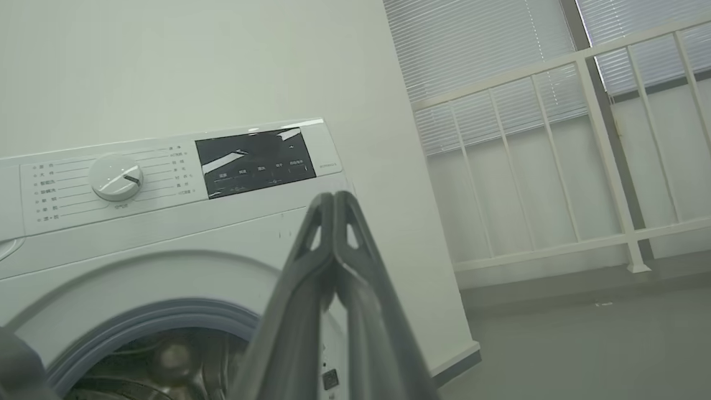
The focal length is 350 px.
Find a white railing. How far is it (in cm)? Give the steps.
Position in the image: (630, 235)
Edge pixels: (608, 43), (665, 234)
Apparent size = sqrt((665 - 608)^2 + (234 - 43)^2) = 199 px
Physical size ≈ 95.5 cm
Depth = focal length * physical size / apparent size = 350 * 95.5 / 199 = 168.0 cm
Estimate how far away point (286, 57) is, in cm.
115.5
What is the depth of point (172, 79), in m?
0.994
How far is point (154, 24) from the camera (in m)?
0.993
